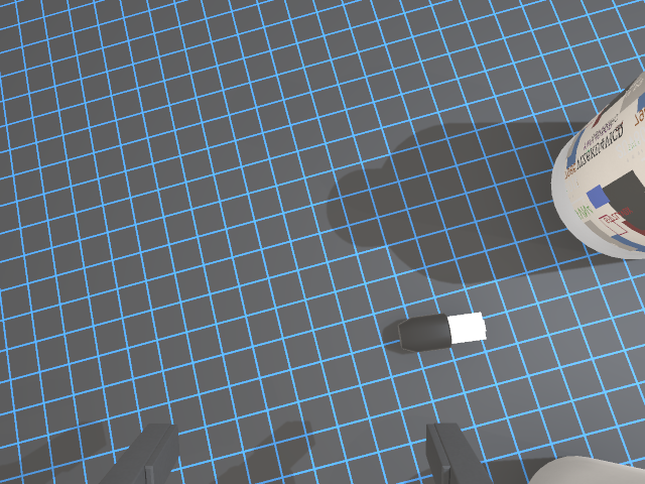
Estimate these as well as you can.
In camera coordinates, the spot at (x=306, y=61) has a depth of 24.9 cm.
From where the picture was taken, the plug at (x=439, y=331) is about 20.5 cm away.
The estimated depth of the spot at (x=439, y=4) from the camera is 25.0 cm.
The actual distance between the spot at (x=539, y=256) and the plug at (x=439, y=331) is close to 6.1 cm.
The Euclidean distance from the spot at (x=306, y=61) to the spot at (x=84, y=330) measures 17.3 cm.
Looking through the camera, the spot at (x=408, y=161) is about 23.4 cm away.
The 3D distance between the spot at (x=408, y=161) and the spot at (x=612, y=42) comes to 11.8 cm.
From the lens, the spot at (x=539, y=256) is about 22.1 cm away.
